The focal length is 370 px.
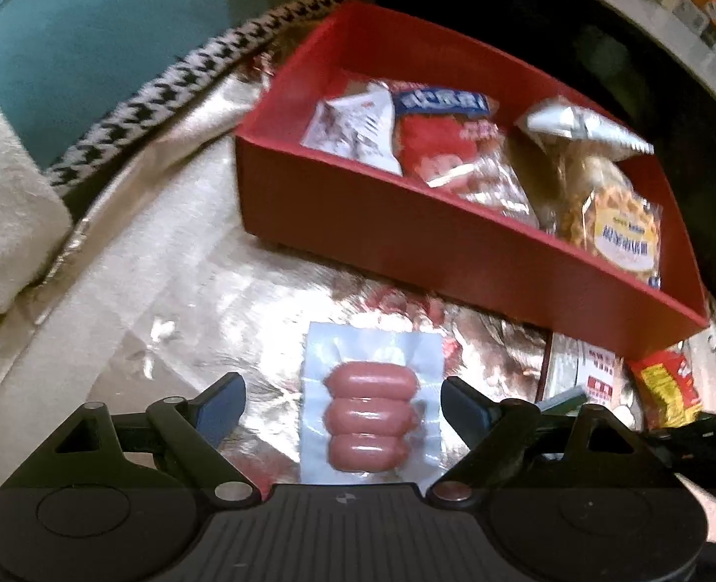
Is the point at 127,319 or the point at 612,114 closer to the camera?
the point at 127,319

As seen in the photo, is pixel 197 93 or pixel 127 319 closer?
pixel 127 319

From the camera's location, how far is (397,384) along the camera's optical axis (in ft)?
0.548

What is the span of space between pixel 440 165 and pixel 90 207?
0.676ft

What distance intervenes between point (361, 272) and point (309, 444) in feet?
0.309

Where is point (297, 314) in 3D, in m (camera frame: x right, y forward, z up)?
(-0.031, 0.188, -0.012)

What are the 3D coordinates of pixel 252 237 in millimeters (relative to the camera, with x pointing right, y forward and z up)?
(-58, 200, 30)

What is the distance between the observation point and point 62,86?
0.117 metres

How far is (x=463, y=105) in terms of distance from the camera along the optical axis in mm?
206

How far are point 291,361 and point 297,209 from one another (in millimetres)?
73

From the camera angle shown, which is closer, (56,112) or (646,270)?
(56,112)

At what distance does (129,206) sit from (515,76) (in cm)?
28.9

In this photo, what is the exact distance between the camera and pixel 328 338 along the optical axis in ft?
0.601

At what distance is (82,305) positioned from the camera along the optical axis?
0.171 metres

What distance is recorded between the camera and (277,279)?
194 mm

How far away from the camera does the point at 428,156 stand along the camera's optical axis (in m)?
0.187

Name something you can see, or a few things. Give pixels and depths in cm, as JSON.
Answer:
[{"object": "white printed packet", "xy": [590, 372], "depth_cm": 19.3}, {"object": "silver foil sheet", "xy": [227, 308], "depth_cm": 18.4}, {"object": "red box", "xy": [446, 258], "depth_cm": 16.6}]

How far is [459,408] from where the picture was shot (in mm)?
121
